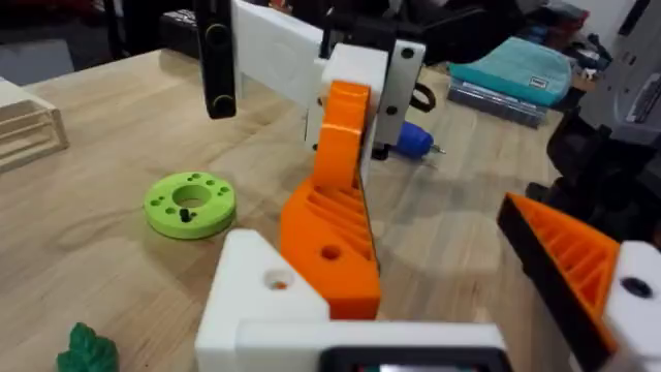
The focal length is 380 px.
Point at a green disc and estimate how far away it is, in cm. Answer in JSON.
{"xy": [191, 197], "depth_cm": 40.7}
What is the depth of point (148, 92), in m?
0.585
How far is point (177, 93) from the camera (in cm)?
59.9
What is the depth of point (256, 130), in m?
0.552
